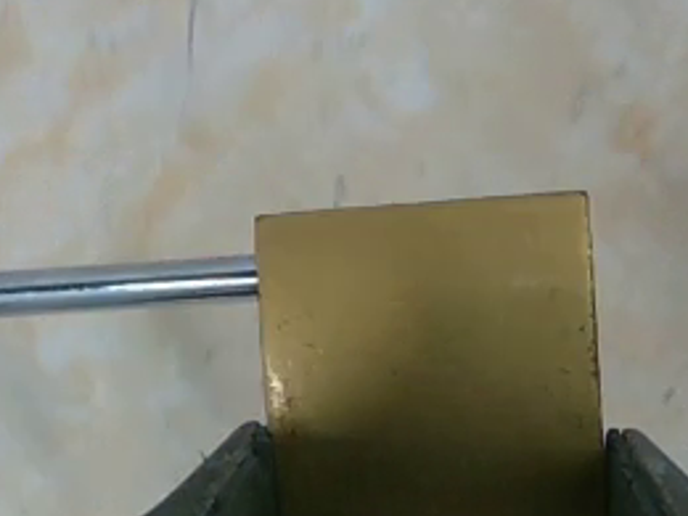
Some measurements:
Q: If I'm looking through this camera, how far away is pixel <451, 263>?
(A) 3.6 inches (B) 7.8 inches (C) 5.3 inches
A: C
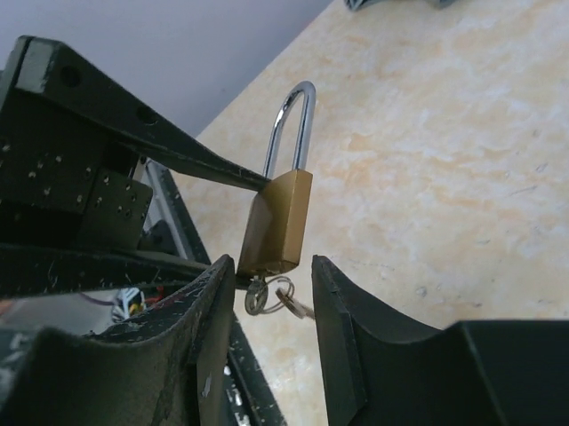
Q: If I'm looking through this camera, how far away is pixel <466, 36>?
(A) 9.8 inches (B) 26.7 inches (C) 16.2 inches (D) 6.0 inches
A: C
